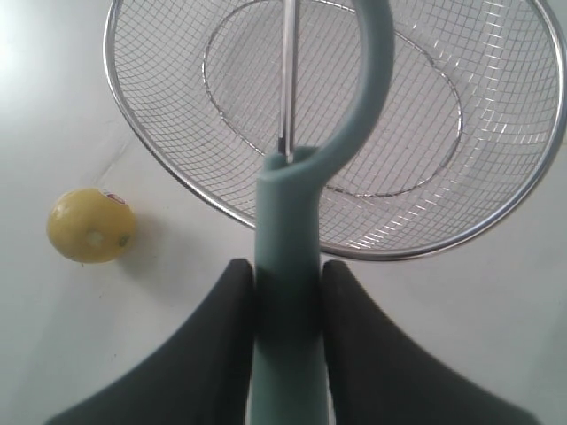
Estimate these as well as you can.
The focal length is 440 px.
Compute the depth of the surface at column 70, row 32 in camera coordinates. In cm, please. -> From the viewpoint of this photo, the surface at column 70, row 32 is 41.4 centimeters away.
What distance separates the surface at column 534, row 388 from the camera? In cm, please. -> The surface at column 534, row 388 appears at a camera distance of 25.1 centimeters.
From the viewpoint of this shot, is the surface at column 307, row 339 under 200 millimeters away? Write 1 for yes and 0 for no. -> 1
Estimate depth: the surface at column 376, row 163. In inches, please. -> Measured from the camera, the surface at column 376, row 163 is 11.8 inches away.
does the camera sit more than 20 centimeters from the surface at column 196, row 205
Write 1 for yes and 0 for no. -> 1
